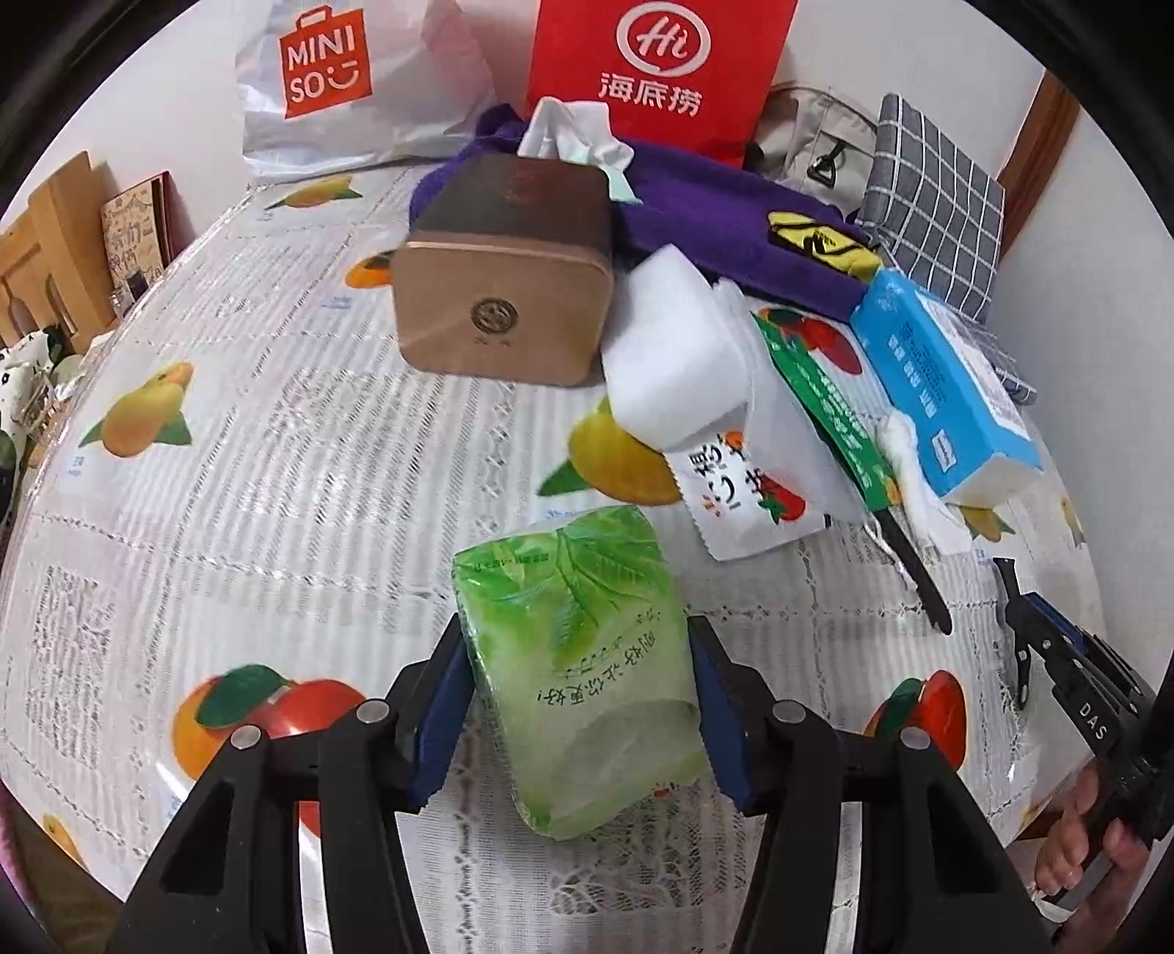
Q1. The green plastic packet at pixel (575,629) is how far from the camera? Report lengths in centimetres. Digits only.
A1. 10.2

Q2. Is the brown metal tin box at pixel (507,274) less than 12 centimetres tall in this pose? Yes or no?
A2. yes

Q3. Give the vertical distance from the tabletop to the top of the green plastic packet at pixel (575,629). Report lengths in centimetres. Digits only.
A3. 3.6

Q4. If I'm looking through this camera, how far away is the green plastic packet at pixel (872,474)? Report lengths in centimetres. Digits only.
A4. 18.4

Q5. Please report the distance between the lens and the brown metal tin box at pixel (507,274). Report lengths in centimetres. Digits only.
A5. 14.0

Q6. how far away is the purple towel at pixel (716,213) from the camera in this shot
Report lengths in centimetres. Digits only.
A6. 31.8

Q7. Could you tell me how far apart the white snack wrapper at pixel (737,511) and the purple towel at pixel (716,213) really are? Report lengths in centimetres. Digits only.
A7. 30.4

